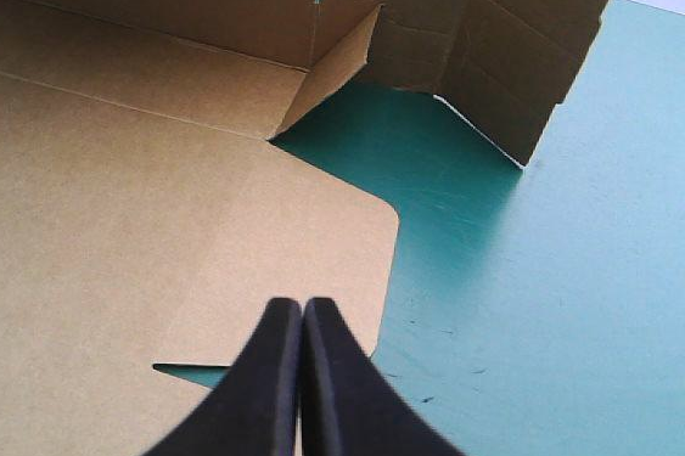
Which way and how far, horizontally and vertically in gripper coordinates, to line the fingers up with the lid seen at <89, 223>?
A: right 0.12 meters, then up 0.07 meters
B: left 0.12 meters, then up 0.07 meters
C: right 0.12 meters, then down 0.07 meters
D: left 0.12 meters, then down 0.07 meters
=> D: left 0.12 meters, then down 0.07 meters
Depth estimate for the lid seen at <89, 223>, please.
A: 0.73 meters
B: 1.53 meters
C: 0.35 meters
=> C: 0.35 meters
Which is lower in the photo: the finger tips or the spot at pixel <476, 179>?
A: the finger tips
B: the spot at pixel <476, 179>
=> A: the finger tips
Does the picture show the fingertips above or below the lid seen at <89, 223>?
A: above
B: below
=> B: below
